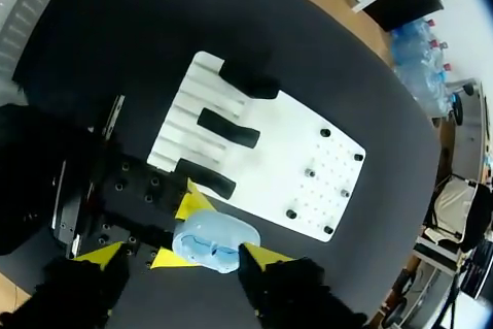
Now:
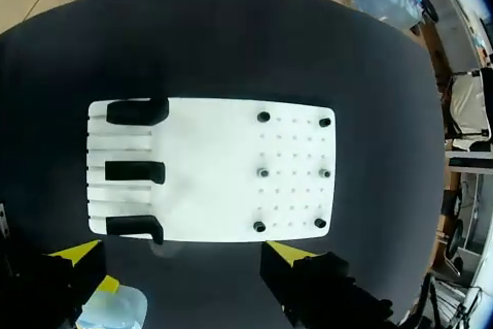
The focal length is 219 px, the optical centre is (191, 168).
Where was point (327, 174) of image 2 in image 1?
[346, 195]
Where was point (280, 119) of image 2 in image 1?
[333, 140]
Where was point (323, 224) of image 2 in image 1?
[330, 231]
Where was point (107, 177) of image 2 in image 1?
[199, 123]
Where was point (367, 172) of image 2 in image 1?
[368, 208]
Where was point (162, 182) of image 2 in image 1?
[251, 146]
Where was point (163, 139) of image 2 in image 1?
[251, 113]
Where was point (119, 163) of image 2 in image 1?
[216, 115]
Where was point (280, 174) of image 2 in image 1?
[318, 180]
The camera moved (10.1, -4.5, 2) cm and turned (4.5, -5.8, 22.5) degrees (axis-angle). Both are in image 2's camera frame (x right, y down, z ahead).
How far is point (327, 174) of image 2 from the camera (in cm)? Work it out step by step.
Same point in image 1: (346, 195)
Lens distortion: too large to triangulate
Depth ~ 21.6 cm
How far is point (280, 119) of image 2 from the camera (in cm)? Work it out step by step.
Same point in image 1: (333, 140)
Lens distortion: too large to triangulate
Depth ~ 22.3 cm
